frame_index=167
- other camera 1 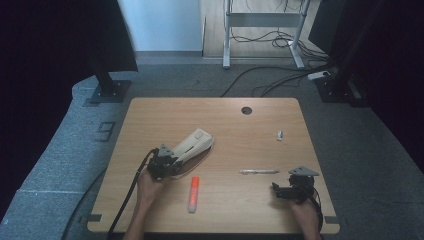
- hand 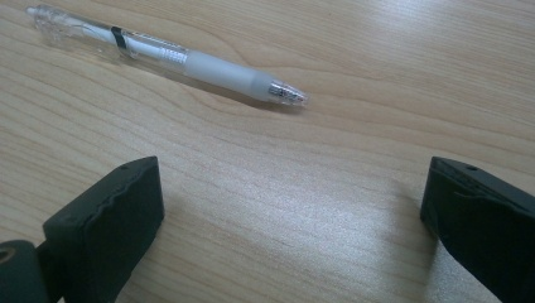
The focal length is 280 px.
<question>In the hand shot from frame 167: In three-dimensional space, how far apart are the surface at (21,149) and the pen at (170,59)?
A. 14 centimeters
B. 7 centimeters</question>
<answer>B. 7 centimeters</answer>
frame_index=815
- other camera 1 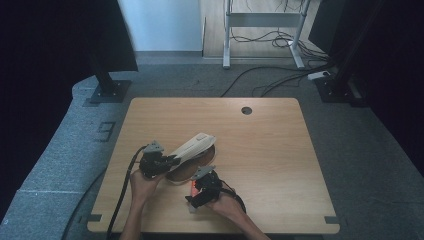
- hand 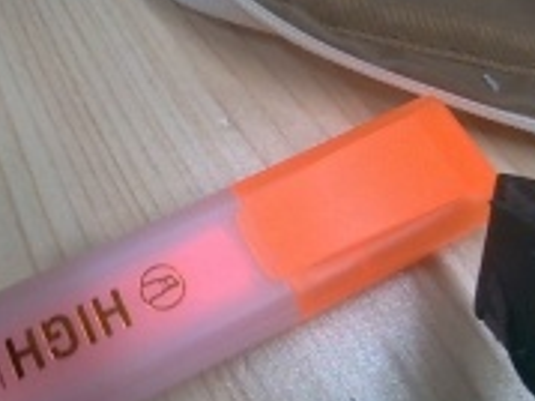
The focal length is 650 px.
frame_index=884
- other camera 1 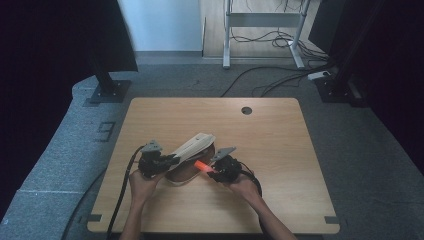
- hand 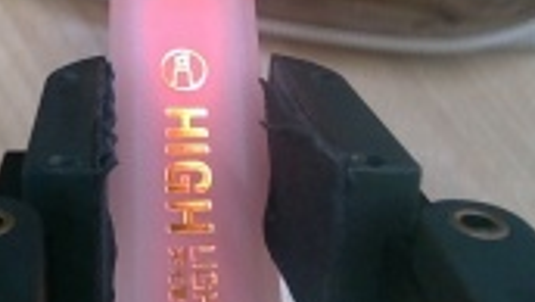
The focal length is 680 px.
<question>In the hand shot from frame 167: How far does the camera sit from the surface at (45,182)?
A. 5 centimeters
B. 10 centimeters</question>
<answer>B. 10 centimeters</answer>
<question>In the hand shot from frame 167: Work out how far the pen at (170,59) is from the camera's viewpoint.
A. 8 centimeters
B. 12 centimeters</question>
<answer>B. 12 centimeters</answer>
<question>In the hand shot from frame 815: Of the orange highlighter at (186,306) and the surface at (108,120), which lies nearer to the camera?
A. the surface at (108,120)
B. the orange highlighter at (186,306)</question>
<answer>B. the orange highlighter at (186,306)</answer>
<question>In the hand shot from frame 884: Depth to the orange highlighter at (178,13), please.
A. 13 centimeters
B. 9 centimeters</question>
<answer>B. 9 centimeters</answer>
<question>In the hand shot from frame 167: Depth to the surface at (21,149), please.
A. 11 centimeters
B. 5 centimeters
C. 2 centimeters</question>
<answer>A. 11 centimeters</answer>
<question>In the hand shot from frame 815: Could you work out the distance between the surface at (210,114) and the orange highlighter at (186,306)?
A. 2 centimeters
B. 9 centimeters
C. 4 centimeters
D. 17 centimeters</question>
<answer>C. 4 centimeters</answer>
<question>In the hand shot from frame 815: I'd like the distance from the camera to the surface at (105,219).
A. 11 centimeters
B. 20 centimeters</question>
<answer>A. 11 centimeters</answer>
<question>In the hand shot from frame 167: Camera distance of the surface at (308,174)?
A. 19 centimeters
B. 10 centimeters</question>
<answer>B. 10 centimeters</answer>
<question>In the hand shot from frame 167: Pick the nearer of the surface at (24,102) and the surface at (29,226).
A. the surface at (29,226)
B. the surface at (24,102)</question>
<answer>A. the surface at (29,226)</answer>
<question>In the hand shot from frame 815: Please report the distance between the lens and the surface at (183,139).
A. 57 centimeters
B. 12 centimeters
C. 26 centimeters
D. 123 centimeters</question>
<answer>B. 12 centimeters</answer>
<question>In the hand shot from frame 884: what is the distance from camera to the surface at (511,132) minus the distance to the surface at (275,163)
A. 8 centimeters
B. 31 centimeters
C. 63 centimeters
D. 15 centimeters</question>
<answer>A. 8 centimeters</answer>
